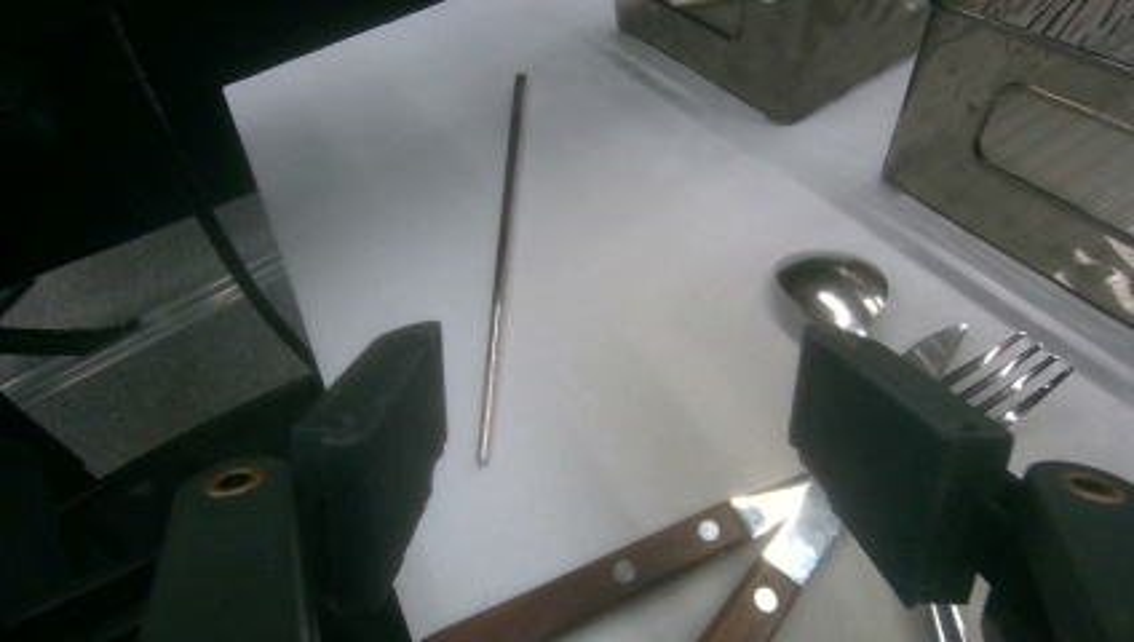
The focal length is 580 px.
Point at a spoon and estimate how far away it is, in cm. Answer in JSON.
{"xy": [835, 287], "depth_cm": 21.4}
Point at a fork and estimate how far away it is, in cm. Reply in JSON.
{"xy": [1009, 357], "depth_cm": 19.2}
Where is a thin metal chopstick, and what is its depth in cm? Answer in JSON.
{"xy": [522, 78], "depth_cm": 34.2}
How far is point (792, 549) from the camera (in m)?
0.161
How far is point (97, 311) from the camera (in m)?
1.259
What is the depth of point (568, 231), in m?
0.262
